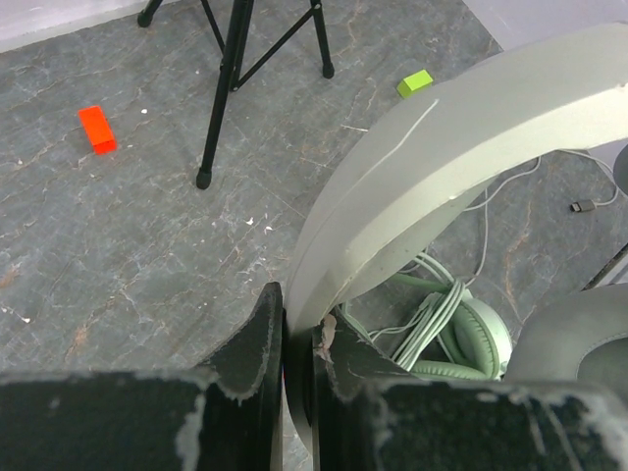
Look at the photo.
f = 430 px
Q1. how far away is pixel [401, 208] from the camera in this shot
A1. From the lens, pixel [401, 208] is about 8.4 cm away.

Q2. Which is farther from the spot the photo was taken from, pixel [186, 28] or pixel [218, 357]?
A2. Of pixel [186, 28] and pixel [218, 357], the camera is farther from pixel [186, 28].

Q3. Measure how far pixel [401, 208] and pixel [186, 28] are from each other.
A3. In the real scene, pixel [401, 208] and pixel [186, 28] are separated by 63.9 cm, point to point.

